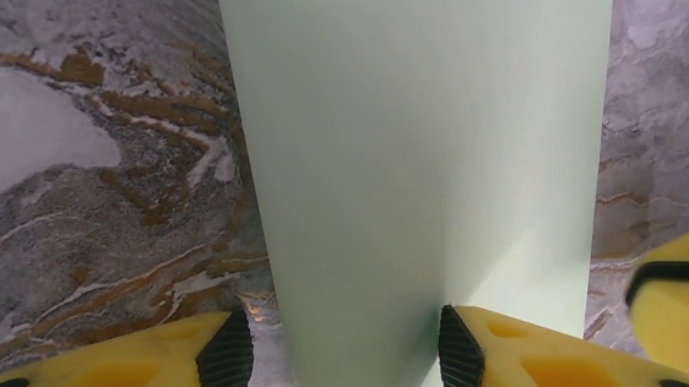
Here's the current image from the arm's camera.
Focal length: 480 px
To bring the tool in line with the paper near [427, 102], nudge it right.
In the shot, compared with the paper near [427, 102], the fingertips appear lower.
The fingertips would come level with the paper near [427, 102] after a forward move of 16 mm.
